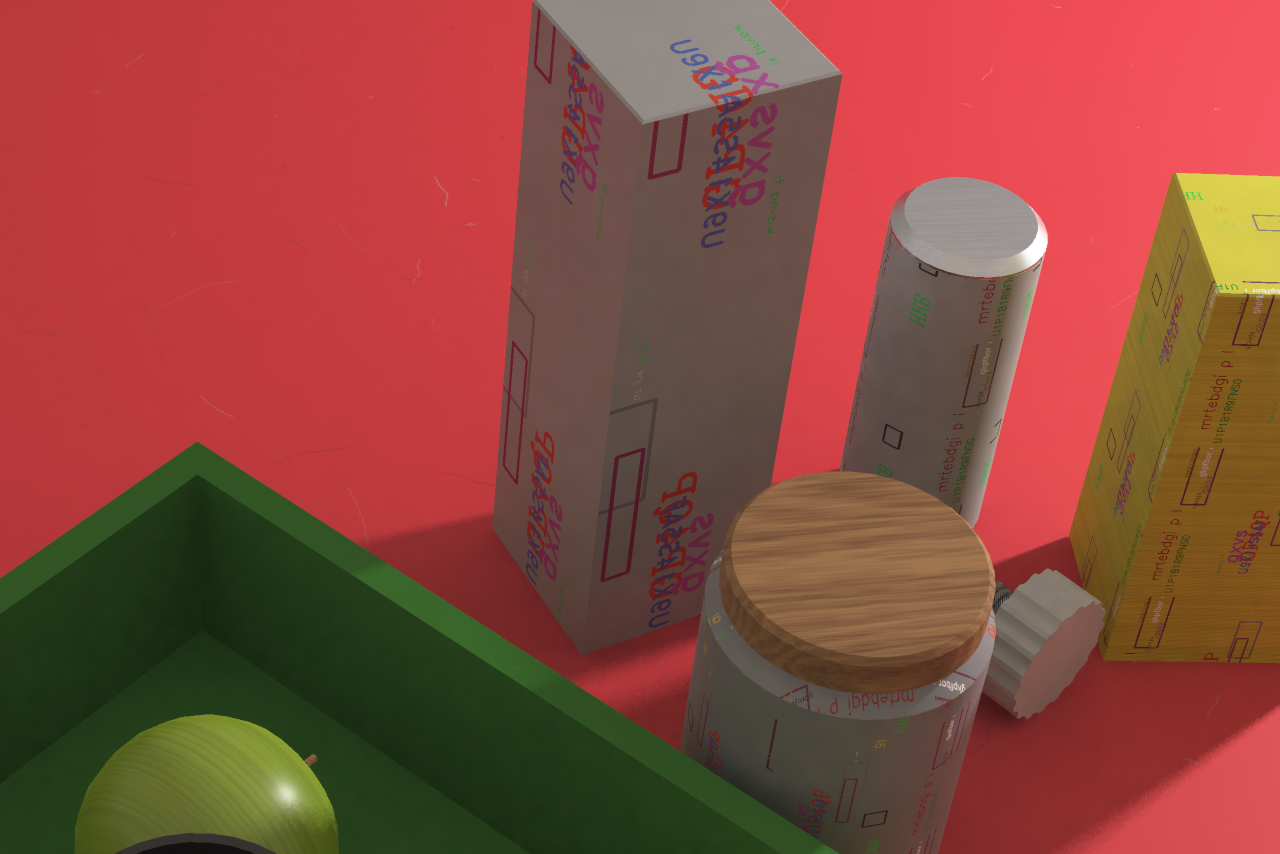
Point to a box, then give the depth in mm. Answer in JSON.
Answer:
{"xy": [653, 295], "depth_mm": 777}

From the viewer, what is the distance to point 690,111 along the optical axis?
2.412 ft

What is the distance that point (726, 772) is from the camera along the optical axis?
75.8 centimetres

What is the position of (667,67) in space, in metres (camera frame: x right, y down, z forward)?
(0.008, -0.105, 0.749)

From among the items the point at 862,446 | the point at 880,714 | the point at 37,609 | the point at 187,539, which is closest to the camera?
the point at 880,714

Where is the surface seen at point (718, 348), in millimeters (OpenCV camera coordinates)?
(25, -25, 809)

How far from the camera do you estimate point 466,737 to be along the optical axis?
2.617 ft

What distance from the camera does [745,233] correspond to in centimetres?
78.0

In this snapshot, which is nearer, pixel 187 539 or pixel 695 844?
pixel 695 844

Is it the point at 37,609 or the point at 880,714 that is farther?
the point at 37,609

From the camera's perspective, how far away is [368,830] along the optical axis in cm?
81.0

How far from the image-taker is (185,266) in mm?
1011

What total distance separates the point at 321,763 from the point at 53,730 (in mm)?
86

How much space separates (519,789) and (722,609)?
0.100 m

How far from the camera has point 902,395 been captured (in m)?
0.882

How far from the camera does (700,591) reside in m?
0.887

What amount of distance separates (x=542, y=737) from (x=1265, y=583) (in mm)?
267

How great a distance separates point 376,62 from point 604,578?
35.8 cm
